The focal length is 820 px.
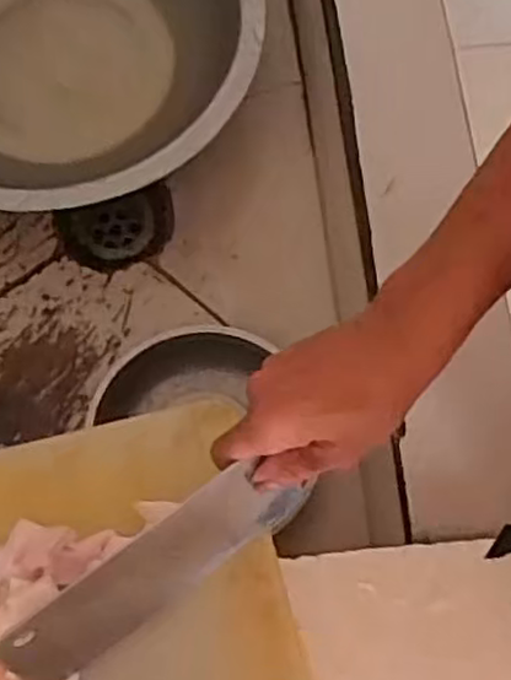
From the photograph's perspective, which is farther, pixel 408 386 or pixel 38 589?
pixel 38 589

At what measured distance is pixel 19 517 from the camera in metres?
0.504

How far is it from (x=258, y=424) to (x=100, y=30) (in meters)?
0.541

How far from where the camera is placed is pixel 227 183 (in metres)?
0.778

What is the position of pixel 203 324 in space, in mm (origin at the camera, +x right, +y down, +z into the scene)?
(-45, -14, 701)

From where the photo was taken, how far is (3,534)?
0.499 meters

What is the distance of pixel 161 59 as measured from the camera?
2.639 ft

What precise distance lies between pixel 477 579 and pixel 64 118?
22.01 inches

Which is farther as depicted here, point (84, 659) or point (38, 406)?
point (38, 406)

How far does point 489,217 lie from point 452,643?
273mm

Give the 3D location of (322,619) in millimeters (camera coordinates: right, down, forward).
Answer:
(41, 169, 502)

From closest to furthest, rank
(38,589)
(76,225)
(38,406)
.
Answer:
(38,589) < (38,406) < (76,225)

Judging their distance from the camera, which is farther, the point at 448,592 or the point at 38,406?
the point at 38,406

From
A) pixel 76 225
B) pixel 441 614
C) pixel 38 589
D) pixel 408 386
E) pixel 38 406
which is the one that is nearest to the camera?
pixel 408 386

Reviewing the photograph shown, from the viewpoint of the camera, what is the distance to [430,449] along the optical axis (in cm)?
55.9

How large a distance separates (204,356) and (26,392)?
156 millimetres

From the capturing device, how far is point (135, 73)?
0.803 meters

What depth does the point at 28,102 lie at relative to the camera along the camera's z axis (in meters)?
0.783

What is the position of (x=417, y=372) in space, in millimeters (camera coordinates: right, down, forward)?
(80, 16, 405)

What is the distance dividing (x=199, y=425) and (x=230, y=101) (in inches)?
11.96

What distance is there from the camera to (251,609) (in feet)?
1.617

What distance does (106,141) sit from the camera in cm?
79.4
